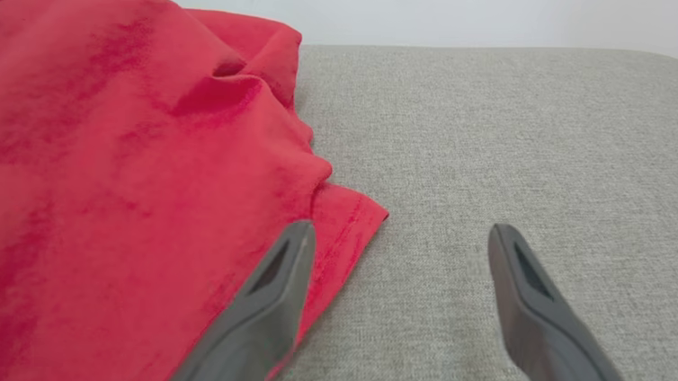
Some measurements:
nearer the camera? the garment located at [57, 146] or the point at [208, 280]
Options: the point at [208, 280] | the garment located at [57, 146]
the point at [208, 280]

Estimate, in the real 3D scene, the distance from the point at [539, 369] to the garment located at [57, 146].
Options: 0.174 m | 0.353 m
0.174 m

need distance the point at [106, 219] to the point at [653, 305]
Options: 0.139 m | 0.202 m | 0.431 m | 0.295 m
0.202 m

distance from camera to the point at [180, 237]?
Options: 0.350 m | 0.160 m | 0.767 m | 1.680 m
0.160 m

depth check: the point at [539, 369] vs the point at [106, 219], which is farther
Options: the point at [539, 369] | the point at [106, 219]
the point at [106, 219]

